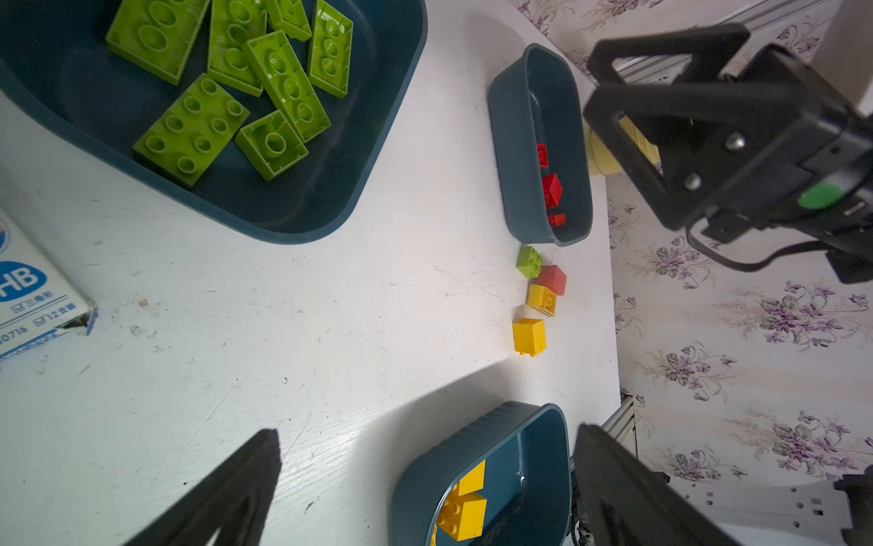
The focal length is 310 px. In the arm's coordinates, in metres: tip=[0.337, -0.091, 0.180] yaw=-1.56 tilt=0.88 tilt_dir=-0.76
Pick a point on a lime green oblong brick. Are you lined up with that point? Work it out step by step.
Lime green oblong brick: pixel (186, 139)
Where the gripper would land if lowered straight down: (274, 366)
Error right in the image ≈ -0.062 m
Error up in the image ≈ 0.136 m
Image right, in the arm's axes = (cos(yaw), sin(yaw)) = (cos(-1.56), sin(-1.56)) = (0.011, -1.000)
Image up, in the arm's axes = (-sin(yaw), cos(yaw)) = (1.000, 0.011)
Move = error right · image right + error up · image up = -0.062 · (0.011, -1.000) + 0.136 · (1.000, 0.011) = (0.135, 0.063) m
Goal = tip + move = (0.337, -0.091) + (0.135, 0.063) = (0.472, -0.028) m
Distance to move = √(0.135² + 0.063²) = 0.149 m
Lined up (within 0.02 m)? 0.149 ≥ 0.02, so no
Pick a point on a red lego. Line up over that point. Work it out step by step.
Red lego: pixel (553, 279)
Where the gripper would land if lowered straight down: (274, 366)
Error right in the image ≈ 0.378 m
Error up in the image ≈ 0.079 m
Image right, in the arm's axes = (cos(yaw), sin(yaw)) = (cos(-1.56), sin(-1.56)) = (0.011, -1.000)
Image up, in the arm's axes = (-sin(yaw), cos(yaw)) = (1.000, 0.011)
Move = error right · image right + error up · image up = 0.378 · (0.011, -1.000) + 0.079 · (1.000, 0.011) = (0.083, -0.377) m
Goal = tip + move = (0.337, -0.091) + (0.083, -0.377) = (0.420, -0.468) m
Distance to move = √(0.083² + (-0.377)²) = 0.386 m
Already lined up (within 0.02 m)? 0.386 ≥ 0.02, so no
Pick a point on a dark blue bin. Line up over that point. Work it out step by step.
Dark blue bin: pixel (525, 92)
Where the gripper would land if lowered straight down: (274, 366)
Error right in the image ≈ 0.240 m
Error up in the image ≈ 0.274 m
Image right, in the arm's axes = (cos(yaw), sin(yaw)) = (cos(-1.56), sin(-1.56)) = (0.011, -1.000)
Image up, in the arm's axes = (-sin(yaw), cos(yaw)) = (1.000, 0.011)
Move = error right · image right + error up · image up = 0.240 · (0.011, -1.000) + 0.274 · (1.000, 0.011) = (0.277, -0.237) m
Goal = tip + move = (0.337, -0.091) + (0.277, -0.237) = (0.614, -0.328) m
Distance to move = √(0.277² + (-0.237)²) = 0.365 m
Already lined up (within 0.02 m)? 0.365 ≥ 0.02, so no
